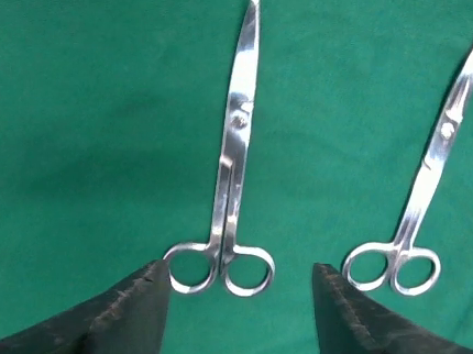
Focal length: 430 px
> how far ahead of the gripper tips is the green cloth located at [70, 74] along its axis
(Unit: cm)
roughly 6.6 centimeters
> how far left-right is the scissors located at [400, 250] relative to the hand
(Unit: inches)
right: 3.1 inches
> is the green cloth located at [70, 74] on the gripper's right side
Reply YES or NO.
NO
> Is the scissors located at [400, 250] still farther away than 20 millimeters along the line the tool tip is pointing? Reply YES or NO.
YES
